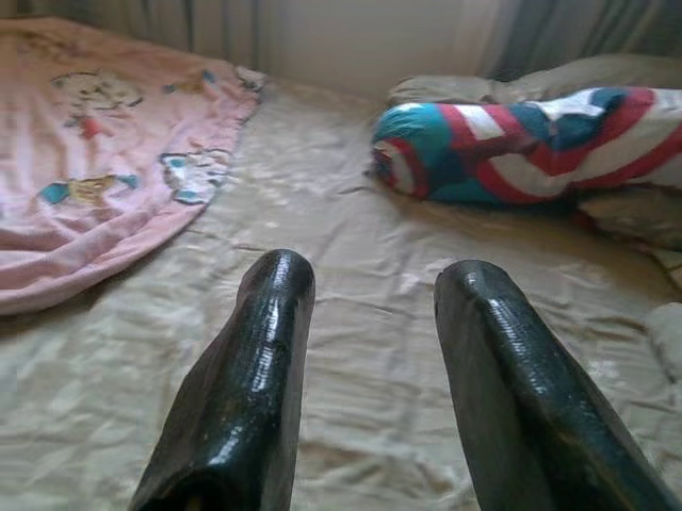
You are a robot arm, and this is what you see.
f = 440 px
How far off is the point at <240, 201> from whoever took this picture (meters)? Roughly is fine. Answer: 0.77 m
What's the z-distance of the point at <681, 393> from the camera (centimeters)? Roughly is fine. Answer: 60 cm
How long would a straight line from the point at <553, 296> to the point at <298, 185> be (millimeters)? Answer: 513 mm
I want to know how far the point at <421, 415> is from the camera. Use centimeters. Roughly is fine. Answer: 51 cm
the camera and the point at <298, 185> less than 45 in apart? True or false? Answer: true
